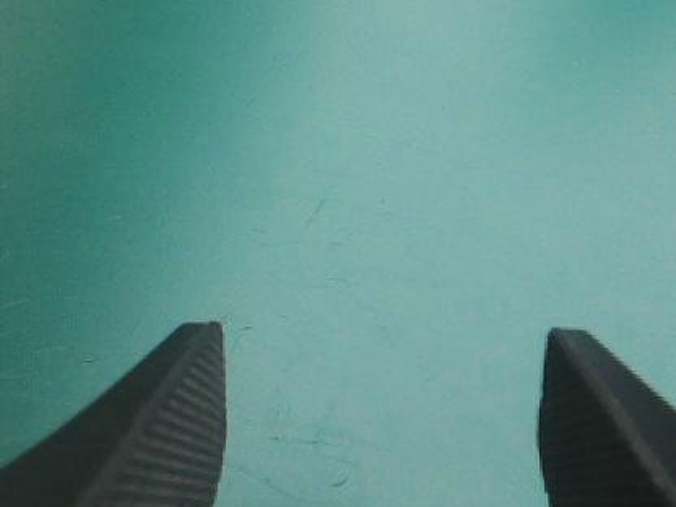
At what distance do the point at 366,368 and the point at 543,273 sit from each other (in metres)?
0.119

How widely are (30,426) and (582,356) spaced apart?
363 millimetres

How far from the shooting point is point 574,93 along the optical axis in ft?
1.673

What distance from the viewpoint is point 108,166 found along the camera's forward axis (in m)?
0.461

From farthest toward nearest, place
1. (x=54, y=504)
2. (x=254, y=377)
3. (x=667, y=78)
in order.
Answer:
(x=667, y=78) > (x=254, y=377) > (x=54, y=504)

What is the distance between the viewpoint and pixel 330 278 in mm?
453

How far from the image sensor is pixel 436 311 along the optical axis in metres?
0.455

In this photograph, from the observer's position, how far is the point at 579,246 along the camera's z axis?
0.476m

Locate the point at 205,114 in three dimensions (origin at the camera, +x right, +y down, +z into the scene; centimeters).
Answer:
(-7.9, -8.3, 47.8)

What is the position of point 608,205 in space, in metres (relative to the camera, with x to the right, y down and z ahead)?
(0.166, -0.029, 0.487)

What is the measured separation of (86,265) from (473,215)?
0.220 m

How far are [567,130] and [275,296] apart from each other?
214mm

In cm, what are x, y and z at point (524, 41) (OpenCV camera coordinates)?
(12.4, -14.1, 51.9)

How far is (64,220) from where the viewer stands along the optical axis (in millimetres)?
449

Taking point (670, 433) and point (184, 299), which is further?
point (184, 299)

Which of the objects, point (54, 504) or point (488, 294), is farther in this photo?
point (488, 294)

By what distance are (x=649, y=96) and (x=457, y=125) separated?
134 millimetres

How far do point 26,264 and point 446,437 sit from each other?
0.240 metres

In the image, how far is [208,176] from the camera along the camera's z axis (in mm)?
465

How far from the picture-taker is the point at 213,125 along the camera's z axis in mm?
476

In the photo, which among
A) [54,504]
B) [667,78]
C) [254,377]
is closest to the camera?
[54,504]

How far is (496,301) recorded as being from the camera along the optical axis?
46.0cm
